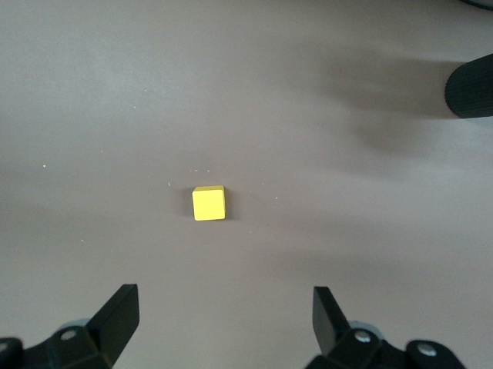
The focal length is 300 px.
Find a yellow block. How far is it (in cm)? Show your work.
Location: (209, 203)
Endpoints: (208, 186), (210, 219)
Span in pixels = √((210 − 208)² + (219 − 186)²) = 33 px
Real span ≈ 5.4 cm
Distance = focal length × real span ÷ span in pixels = 300 × 5.4 ÷ 33 = 49.1 cm
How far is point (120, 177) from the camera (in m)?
0.52
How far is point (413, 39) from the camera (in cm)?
49.8
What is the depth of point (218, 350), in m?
0.59
